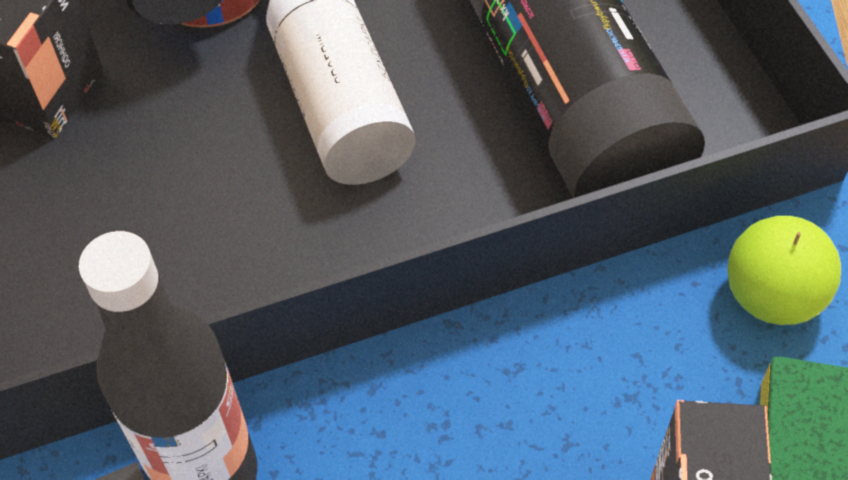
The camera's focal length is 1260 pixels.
Operator: What is the distance between the camera and the bottle at pixel column 163, row 370 in cm? Just the number.
Robot: 58.2
Operator: How far is the bottle at pixel column 163, row 370 away from the surface at column 790, row 321 in cm? Just the number.
Robot: 37.4
Operator: Which would the camera see as farther away: the surface at column 475, row 39 or the surface at column 52, row 419?
Robot: surface at column 475, row 39
Operator: The surface at column 555, row 105 or the surface at column 148, row 45: which one is nearer the camera?
Robot: surface at column 555, row 105
Operator: Give me the range from the camera to the surface at column 67, row 300. Give it in cm. Just the number.
Robot: 79.1
Operator: Please estimate how far the surface at column 655, row 359 lies from the surface at column 67, row 300. Give it in cm. Just the number.
Robot: 36.5
